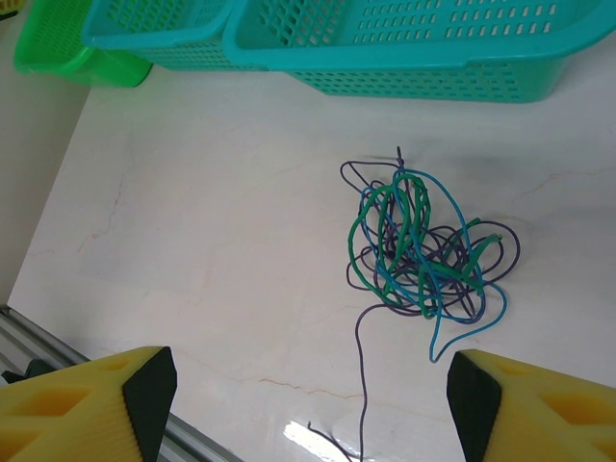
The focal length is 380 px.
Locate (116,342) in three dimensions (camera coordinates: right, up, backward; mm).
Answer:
(-216, -127, -429)

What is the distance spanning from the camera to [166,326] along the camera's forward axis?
39.6 centimetres

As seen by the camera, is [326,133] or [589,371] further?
[326,133]

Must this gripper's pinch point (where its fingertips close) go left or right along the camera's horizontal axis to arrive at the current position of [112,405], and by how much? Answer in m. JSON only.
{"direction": "left", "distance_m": 0.036}

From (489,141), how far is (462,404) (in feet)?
0.782

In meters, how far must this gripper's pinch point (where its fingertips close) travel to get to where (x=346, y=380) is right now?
0.207

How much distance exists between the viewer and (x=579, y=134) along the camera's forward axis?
247 mm

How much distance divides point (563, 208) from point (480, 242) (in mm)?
54

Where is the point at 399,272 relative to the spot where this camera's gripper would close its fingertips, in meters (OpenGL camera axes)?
(0.065, 0.004, -0.174)

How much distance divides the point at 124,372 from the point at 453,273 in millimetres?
219

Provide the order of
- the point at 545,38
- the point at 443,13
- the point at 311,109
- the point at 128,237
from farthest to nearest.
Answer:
the point at 128,237 > the point at 311,109 > the point at 443,13 > the point at 545,38

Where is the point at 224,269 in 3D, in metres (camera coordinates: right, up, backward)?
(-0.081, -0.039, -0.375)

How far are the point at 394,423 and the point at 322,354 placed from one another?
0.071 m

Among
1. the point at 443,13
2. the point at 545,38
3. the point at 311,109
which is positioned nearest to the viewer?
the point at 545,38

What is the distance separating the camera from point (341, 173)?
13.16 inches

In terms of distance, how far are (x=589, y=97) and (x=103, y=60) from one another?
0.525 meters

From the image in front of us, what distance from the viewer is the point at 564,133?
252 mm

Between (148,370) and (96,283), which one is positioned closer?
(148,370)

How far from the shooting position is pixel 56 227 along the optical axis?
0.574 meters

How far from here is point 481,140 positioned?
27.9 cm

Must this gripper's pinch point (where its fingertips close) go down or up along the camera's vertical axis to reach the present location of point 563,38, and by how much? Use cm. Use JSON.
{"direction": "up", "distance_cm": 12.0}

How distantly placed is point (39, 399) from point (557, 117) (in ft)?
1.018

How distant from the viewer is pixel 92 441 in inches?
2.43

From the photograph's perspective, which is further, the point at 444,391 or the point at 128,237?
the point at 128,237

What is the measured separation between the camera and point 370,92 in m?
0.323

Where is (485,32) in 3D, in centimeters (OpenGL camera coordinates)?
(14.2, 15.7, -29.6)

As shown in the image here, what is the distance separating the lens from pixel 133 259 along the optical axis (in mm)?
455
